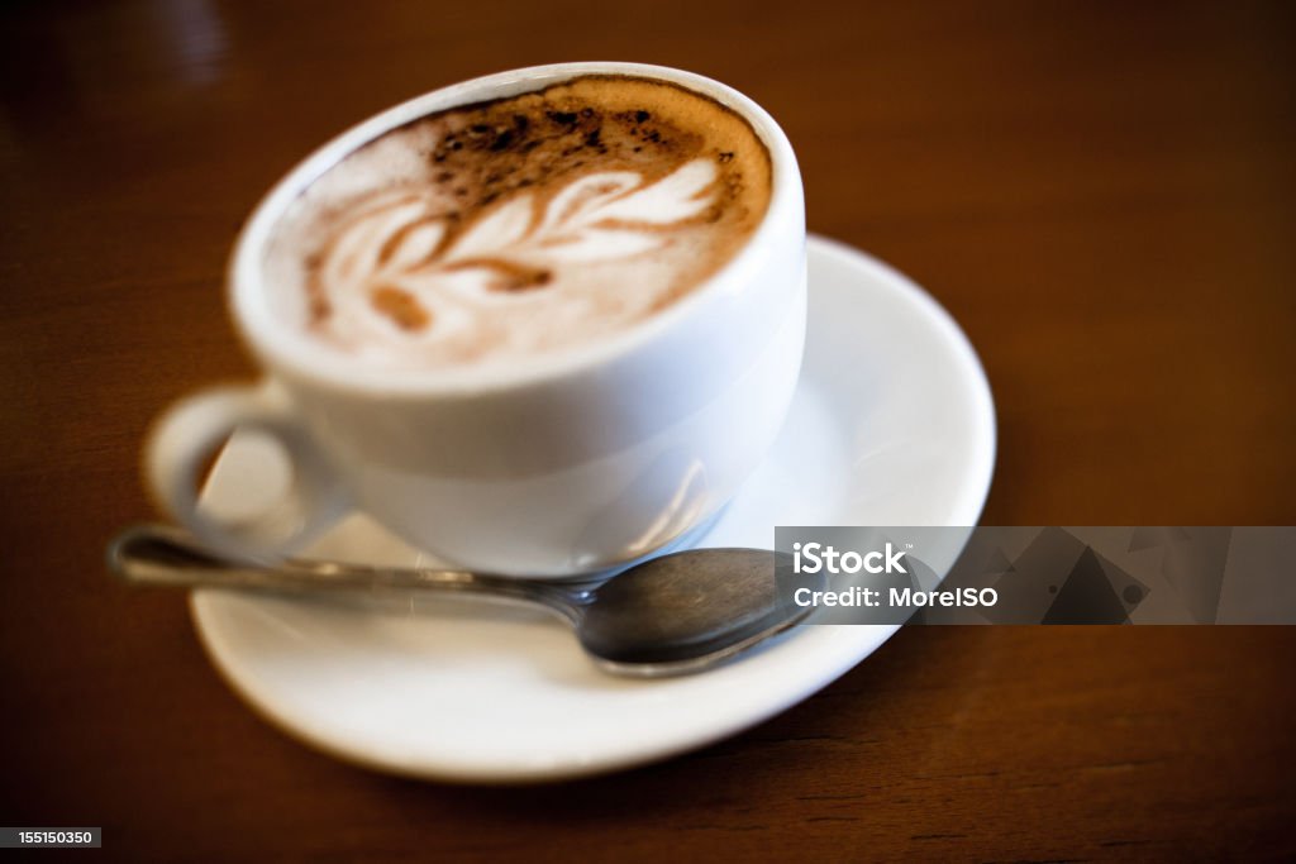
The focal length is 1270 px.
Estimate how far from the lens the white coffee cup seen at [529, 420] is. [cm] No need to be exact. I'd estimate 20 centimetres.
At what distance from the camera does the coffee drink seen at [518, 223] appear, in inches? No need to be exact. 10 inches.
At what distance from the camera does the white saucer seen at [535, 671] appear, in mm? About 227 millimetres.
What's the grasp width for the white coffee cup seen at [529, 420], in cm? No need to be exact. Somewhere near 9 centimetres.
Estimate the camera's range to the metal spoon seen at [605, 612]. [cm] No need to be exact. 23 centimetres or so.
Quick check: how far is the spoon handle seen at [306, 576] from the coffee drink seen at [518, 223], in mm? About 78 millimetres, straight-line.
